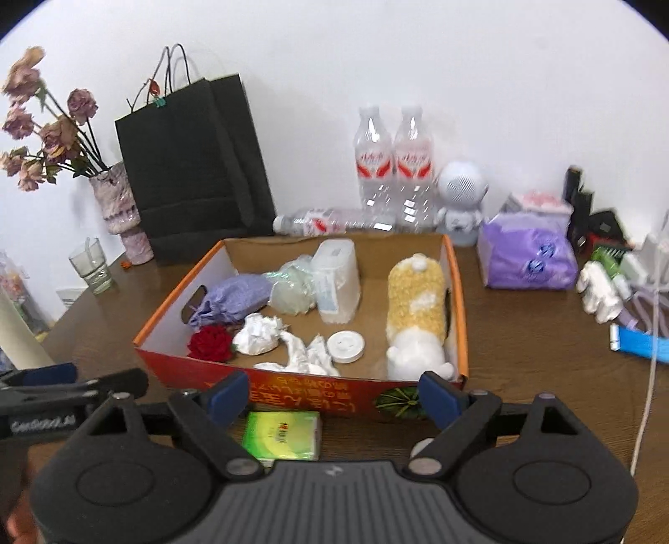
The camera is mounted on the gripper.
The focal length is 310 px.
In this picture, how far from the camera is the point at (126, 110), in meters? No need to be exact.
0.48 m
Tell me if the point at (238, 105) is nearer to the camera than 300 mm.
no
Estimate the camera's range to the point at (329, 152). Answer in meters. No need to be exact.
0.50 m
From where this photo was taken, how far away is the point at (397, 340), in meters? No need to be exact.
0.27 m
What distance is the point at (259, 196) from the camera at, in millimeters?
534 mm
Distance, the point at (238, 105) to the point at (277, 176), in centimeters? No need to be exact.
16 cm
